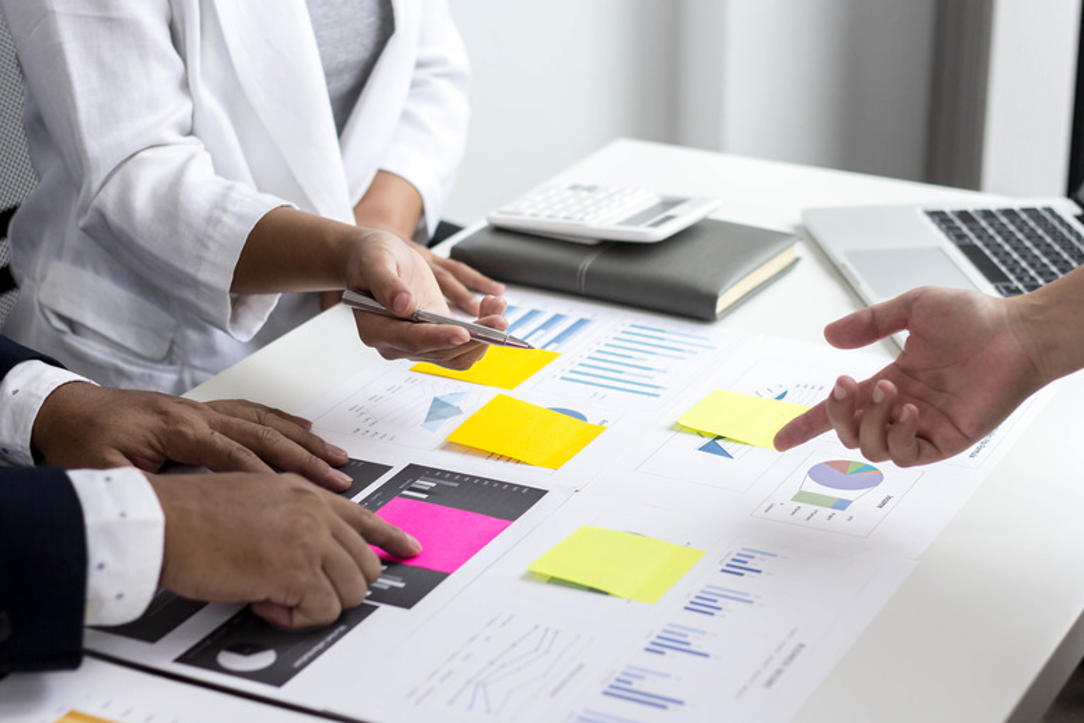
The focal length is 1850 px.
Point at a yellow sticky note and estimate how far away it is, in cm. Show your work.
Pixel: (617, 562)
Edges: (531, 563), (695, 563)
Apparent size = 695 - 531 = 164 px
Actual size ≈ 9.3 cm
Distance = focal length * actual size / apparent size = 1850 * 9.3 / 164 = 104.9 cm
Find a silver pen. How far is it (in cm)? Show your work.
Pixel: (432, 319)
Edges: (342, 296), (532, 346)
Apparent size = sqrt((532 - 342)^2 + (346 - 296)^2) = 196 px
Actual size ≈ 13.2 cm
Distance = focal length * actual size / apparent size = 1850 * 13.2 / 196 = 124.6 cm
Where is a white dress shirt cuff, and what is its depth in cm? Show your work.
Pixel: (120, 542)
Edges: (117, 469), (122, 622)
Apparent size = sqrt((122 - 117)^2 + (622 - 469)^2) = 153 px
Actual size ≈ 8.2 cm
Distance = focal length * actual size / apparent size = 1850 * 8.2 / 153 = 99.2 cm
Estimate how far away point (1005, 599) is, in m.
1.016
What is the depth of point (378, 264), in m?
1.247
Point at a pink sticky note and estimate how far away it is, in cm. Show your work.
Pixel: (439, 533)
Edges: (377, 513), (498, 534)
Apparent size = sqrt((498 - 377)^2 + (534 - 513)^2) = 123 px
Actual size ≈ 7.2 cm
Distance = focal length * actual size / apparent size = 1850 * 7.2 / 123 = 108.3 cm
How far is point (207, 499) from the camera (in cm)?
102.1
